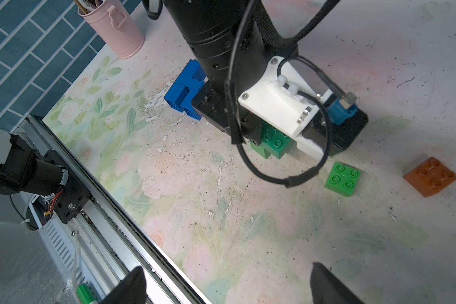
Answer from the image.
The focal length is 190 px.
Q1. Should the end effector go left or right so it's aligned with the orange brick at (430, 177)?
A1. right

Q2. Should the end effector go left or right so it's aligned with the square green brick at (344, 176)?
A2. right

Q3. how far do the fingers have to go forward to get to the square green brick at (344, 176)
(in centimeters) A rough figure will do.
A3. about 16 centimeters

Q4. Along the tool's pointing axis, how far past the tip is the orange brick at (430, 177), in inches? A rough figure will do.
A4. about 5 inches

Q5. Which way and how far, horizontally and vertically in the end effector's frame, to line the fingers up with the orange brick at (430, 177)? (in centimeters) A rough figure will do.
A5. right: 24 centimeters / down: 3 centimeters

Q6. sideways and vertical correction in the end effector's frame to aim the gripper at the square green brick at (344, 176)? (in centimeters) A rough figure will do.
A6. right: 16 centimeters / down: 4 centimeters

